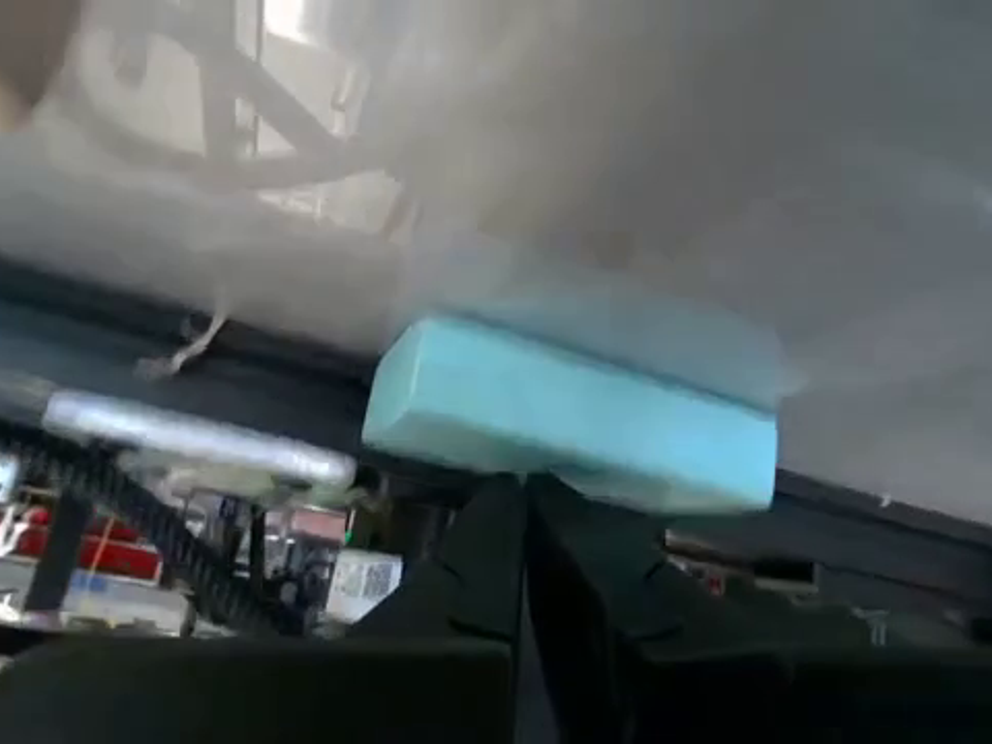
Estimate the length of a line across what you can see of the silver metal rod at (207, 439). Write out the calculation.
Actual size ~ 5.0 cm
Edge pixels: (46, 408), (356, 469)
Size in pixels = sqrt((356 - 46)**2 + (469 - 408)**2) = 316 px
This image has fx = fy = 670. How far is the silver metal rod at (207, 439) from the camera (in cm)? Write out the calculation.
Distance from the camera = focal length * actual size / size in pixels = 670 * 5.0 / 316 = 10.6 cm
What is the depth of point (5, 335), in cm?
10.5
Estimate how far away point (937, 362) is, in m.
0.080
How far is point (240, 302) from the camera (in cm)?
10.2
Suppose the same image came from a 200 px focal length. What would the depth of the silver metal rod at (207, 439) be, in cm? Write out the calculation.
Distance from the camera = focal length * actual size / size in pixels = 200 * 5.0 / 316 = 3.2 cm
